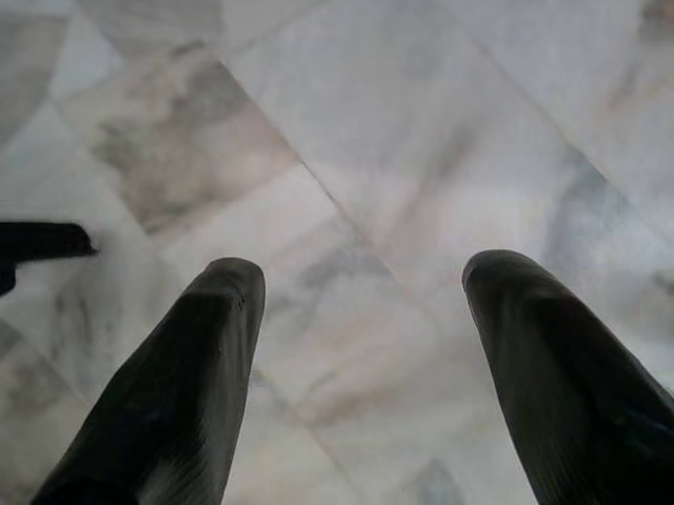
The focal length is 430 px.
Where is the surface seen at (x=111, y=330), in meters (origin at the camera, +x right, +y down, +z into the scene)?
(-0.448, 0.150, 0.827)

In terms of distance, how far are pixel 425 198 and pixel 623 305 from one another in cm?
31.8

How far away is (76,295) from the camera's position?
84.8cm

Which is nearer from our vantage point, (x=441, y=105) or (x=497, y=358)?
(x=497, y=358)

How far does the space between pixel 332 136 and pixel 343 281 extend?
23.7cm

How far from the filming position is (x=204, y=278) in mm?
85

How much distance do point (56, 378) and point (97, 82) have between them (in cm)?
59.5

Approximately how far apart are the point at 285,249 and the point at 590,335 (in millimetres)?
663

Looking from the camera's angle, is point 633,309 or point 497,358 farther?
point 633,309

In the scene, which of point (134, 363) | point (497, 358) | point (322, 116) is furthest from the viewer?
point (322, 116)

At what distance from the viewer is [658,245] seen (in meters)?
0.601

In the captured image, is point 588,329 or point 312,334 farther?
point 312,334

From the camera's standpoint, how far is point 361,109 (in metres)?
0.691

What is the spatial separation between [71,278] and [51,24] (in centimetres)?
51.7

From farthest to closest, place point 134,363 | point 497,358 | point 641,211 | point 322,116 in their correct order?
point 322,116
point 641,211
point 497,358
point 134,363

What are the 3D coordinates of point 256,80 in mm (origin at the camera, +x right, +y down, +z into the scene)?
(-149, -298, 739)

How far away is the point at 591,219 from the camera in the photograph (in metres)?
0.619

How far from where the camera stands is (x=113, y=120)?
832mm

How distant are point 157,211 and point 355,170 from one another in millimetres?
385

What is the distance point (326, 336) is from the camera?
0.697m

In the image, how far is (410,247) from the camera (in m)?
0.670

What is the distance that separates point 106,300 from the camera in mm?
830

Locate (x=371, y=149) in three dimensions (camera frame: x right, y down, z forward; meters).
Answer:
(0.045, -0.165, 0.686)
